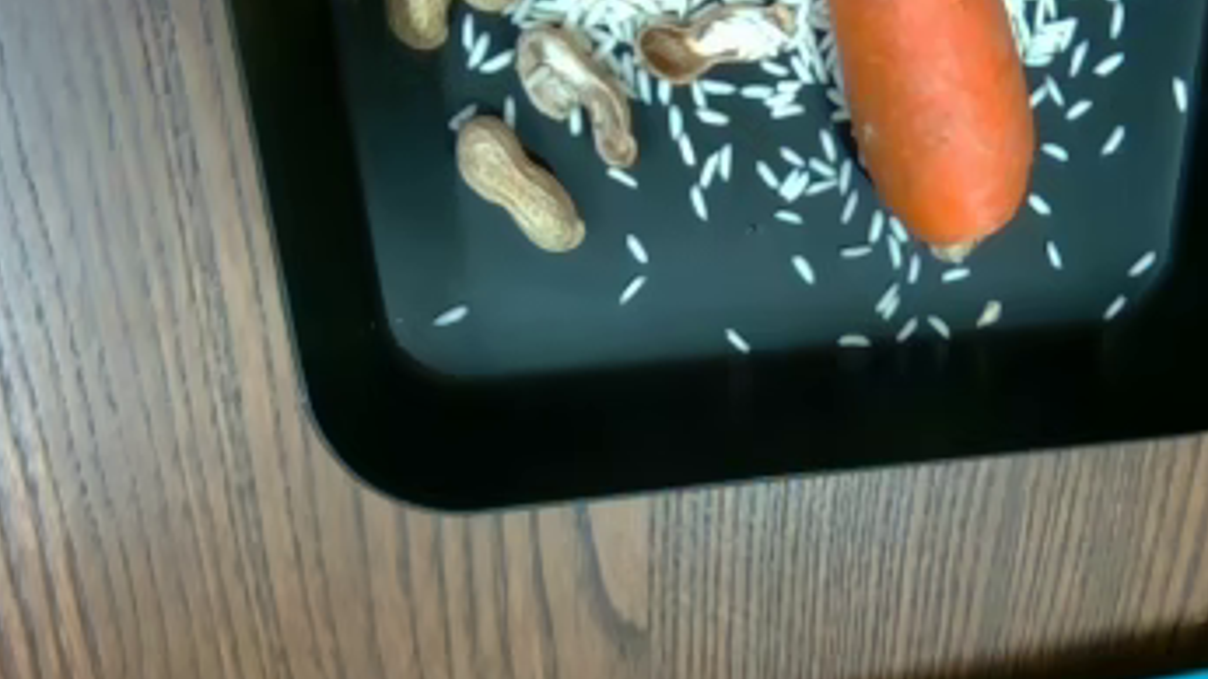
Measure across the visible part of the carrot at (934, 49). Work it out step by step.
Physical size ≈ 2.9 cm
Edges: (845, 67), (1013, 35)
Size in pixels = sqrt((1013 - 845)^2 + (67 - 35)^2) = 171 px
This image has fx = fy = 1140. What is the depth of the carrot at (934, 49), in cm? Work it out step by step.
Distance from the camera = focal length * physical size / size in pixels = 1140 * 2.9 / 171 = 19.3 cm
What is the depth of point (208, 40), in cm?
19.4
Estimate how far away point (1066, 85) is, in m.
0.223
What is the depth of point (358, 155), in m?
0.203
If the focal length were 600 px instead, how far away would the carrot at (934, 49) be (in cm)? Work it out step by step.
Distance from the camera = focal length * physical size / size in pixels = 600 * 2.9 / 171 = 10.2 cm
